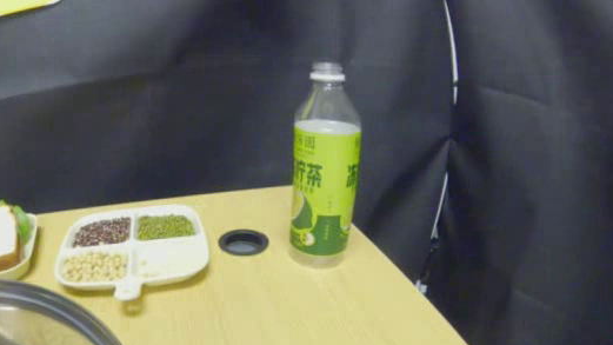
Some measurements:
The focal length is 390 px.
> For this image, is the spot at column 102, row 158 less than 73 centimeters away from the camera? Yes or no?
Yes
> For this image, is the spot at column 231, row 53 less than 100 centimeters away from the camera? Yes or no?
Yes
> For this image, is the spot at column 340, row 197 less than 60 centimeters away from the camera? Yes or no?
Yes
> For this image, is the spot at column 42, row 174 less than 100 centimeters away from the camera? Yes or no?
Yes
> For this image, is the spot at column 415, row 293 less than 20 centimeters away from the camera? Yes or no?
No
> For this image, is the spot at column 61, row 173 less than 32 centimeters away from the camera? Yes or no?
No
